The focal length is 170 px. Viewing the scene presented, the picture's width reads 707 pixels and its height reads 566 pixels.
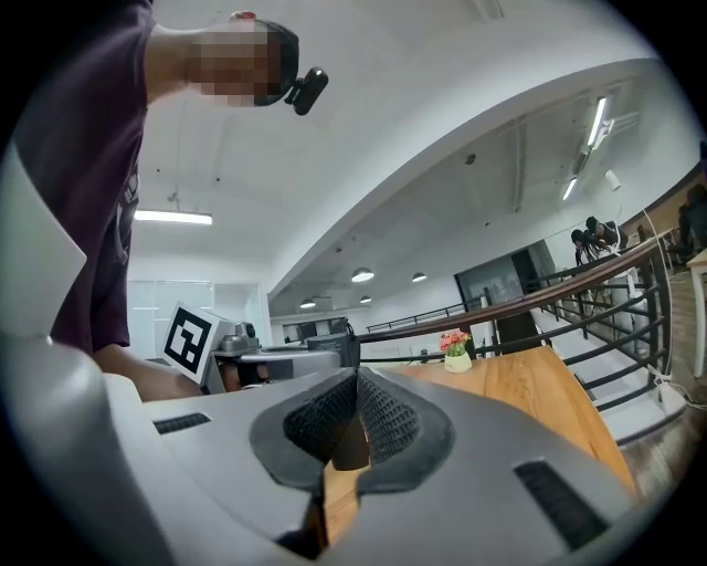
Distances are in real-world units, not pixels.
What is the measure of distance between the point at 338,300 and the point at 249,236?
444.4 cm

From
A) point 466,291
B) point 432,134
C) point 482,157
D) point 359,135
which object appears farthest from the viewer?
point 466,291

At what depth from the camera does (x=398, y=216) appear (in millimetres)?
3950

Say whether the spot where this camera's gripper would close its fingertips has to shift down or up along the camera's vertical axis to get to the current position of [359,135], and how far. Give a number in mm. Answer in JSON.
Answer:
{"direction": "up", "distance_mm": 1867}

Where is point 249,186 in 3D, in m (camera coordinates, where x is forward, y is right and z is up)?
(2.623, -2.017, 1.839)

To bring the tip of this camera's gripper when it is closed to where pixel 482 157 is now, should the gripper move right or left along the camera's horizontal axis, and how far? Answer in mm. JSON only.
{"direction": "right", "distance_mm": 2578}

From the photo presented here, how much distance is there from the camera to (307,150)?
231.7 cm

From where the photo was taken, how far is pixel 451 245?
17.782ft

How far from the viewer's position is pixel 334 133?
6.764ft

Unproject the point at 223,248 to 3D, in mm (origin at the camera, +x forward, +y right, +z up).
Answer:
(3245, -3027, 791)

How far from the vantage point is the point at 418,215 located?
4.014 m

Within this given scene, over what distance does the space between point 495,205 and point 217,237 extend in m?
7.464

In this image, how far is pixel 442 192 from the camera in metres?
3.355

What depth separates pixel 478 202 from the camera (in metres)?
3.715

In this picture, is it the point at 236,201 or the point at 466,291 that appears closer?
the point at 236,201

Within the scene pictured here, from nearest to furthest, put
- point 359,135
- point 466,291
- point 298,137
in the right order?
point 359,135 < point 298,137 < point 466,291

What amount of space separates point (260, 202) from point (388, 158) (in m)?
2.926

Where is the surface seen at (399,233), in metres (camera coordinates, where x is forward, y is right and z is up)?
(4.695, 1.311, 1.423)

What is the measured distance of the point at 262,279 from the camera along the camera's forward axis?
3.571 m

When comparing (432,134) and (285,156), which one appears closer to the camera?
(432,134)

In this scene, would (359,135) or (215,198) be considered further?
(215,198)

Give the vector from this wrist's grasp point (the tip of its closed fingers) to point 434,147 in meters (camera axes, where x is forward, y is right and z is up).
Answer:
(0.923, 0.638, 1.116)

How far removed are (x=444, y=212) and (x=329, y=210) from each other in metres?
3.614

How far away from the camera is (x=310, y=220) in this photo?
2301 millimetres

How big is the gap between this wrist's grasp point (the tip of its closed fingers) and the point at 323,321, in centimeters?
734.4

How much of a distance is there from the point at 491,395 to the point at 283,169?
3.682 meters

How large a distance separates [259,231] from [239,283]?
141.1 centimetres
